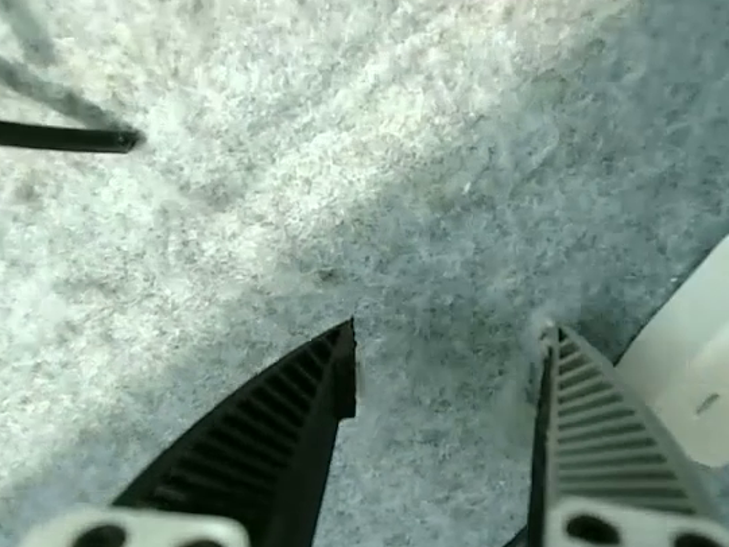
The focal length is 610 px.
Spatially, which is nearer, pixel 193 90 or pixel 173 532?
pixel 173 532

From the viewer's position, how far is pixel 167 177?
12.3 centimetres

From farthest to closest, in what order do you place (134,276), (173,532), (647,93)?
(134,276) > (647,93) > (173,532)

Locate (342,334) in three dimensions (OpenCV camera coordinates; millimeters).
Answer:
(-4, 13, 127)

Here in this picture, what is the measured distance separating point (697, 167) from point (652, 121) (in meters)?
0.014

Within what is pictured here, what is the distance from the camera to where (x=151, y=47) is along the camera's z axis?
4.35 inches

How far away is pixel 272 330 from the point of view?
0.142m

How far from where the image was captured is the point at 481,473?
0.545 feet

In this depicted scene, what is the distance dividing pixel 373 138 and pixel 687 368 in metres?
0.078

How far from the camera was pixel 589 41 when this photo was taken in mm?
106

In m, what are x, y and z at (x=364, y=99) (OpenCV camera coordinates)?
(0.000, -0.033, 0.114)

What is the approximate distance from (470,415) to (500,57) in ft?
0.290

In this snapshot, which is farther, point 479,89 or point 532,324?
point 532,324

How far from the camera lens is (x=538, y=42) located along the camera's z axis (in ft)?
0.350

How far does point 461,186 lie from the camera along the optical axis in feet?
0.398

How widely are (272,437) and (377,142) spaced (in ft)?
0.189

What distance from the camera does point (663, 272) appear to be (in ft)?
0.428

